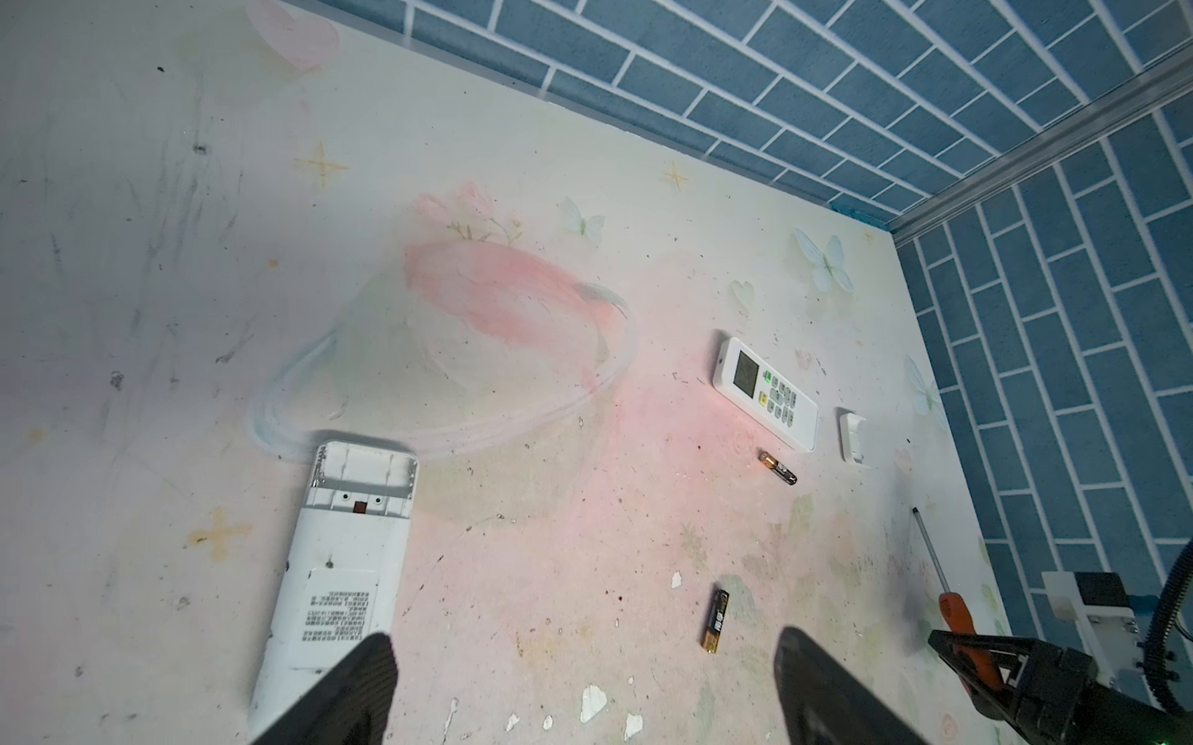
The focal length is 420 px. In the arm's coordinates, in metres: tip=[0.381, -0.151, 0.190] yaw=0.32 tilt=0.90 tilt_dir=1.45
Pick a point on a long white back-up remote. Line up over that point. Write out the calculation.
Long white back-up remote: at (752, 383)
Where the gripper would land: (427, 592)
Offset right in the image ~ 0.274 m
Offset up in the image ~ 0.161 m
Image right, in the arm's axes = (cos(yaw), sin(yaw)) = (cos(0.32), sin(0.32)) = (0.949, 0.315)
Image up, in the arm's axes = (-sin(yaw), cos(yaw)) = (-0.315, 0.949)
Move = offset right * image right + offset up * image up = 0.274 * (0.949, 0.315) + 0.161 * (-0.315, 0.949) = (0.209, 0.239) m
Goal = tip + move = (0.381, -0.151) + (0.209, 0.239) = (0.590, 0.088) m
Length of the move = sqrt(0.209**2 + 0.239**2) = 0.317 m
Lined up before the move (within 0.02 m)? 0.317 >= 0.02, so no
